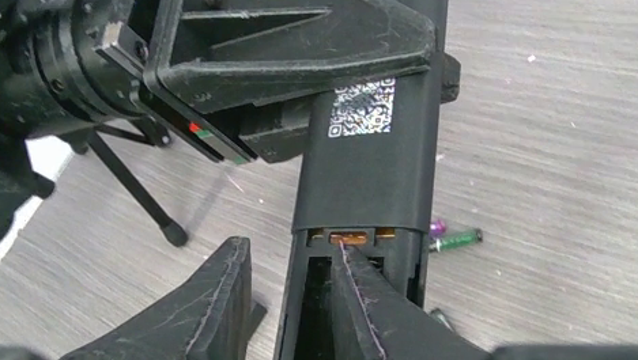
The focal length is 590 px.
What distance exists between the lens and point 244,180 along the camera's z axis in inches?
22.55

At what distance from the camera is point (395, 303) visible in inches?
3.92

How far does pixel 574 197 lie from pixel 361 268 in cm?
36.0

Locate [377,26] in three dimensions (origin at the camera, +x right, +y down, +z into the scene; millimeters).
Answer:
(16, -43, 168)

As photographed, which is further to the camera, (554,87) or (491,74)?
(491,74)

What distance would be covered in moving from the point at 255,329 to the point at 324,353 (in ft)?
1.153

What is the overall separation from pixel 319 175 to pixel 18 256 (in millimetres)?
608

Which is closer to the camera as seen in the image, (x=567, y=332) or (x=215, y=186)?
(x=567, y=332)

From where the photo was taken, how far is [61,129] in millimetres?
258

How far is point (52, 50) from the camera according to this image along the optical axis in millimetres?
228

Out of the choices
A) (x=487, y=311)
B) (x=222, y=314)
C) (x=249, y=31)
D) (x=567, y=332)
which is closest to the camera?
(x=222, y=314)

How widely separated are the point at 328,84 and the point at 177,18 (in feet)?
0.179

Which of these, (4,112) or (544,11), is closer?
(4,112)

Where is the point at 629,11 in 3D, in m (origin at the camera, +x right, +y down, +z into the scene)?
(0.254, -0.139, 0.490)

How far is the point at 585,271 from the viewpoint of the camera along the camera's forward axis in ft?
1.330

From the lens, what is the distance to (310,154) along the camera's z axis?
0.169m

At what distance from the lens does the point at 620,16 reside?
49.1 centimetres

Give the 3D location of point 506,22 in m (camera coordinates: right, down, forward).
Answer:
(0.168, -0.142, 0.536)

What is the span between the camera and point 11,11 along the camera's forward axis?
233mm

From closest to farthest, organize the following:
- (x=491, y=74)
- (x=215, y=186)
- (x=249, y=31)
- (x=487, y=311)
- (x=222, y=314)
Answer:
(x=222, y=314) < (x=249, y=31) < (x=487, y=311) < (x=491, y=74) < (x=215, y=186)

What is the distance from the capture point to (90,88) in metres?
0.228

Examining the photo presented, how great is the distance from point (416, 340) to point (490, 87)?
457mm
